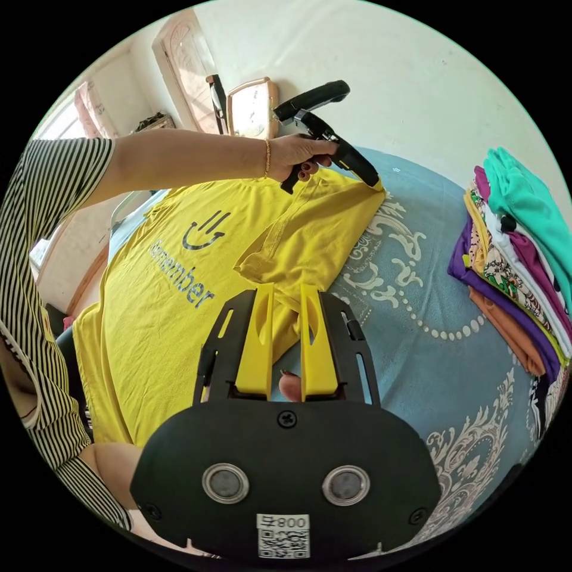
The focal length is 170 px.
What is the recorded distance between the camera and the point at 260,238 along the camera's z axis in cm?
27.8

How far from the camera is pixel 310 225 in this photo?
0.274 meters

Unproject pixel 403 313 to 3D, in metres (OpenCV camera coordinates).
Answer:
(0.155, 0.032, 0.186)

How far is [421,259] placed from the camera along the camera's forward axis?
0.713 feet

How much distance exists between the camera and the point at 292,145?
0.195m

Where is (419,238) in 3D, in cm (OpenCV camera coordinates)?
(24.2, -9.2, 23.5)

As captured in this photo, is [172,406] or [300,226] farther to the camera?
[300,226]

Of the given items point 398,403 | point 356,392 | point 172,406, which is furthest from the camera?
point 172,406

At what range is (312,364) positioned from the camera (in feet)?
0.221

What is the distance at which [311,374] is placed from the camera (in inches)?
2.52

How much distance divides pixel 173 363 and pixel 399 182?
24.18 inches

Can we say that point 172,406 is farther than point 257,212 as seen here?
No

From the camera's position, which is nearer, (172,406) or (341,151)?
(172,406)

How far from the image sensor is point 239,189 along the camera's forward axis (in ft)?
1.364

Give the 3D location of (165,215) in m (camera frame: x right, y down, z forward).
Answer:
(-0.402, -0.247, 0.446)

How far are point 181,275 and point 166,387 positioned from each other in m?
0.205

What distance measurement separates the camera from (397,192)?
0.301 meters

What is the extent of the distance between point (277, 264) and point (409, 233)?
246 millimetres

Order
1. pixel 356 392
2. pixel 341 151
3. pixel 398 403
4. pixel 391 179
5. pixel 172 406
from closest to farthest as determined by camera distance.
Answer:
pixel 356 392, pixel 398 403, pixel 172 406, pixel 341 151, pixel 391 179

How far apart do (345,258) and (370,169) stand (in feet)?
0.568

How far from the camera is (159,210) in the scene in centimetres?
47.3

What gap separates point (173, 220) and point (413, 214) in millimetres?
629

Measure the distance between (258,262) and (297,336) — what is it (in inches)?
4.90
